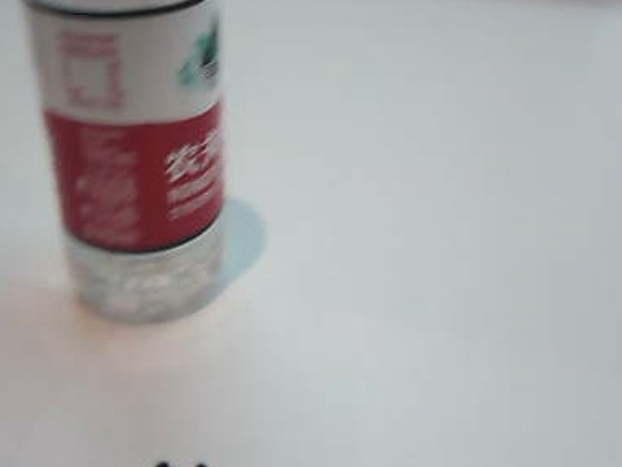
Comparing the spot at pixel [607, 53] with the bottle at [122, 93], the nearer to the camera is the bottle at [122, 93].
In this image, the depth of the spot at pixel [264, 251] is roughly 33 cm.
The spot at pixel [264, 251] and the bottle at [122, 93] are 12 cm apart.
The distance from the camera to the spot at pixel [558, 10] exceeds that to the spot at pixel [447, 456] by 31 cm.
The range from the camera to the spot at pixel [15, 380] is 27 cm.
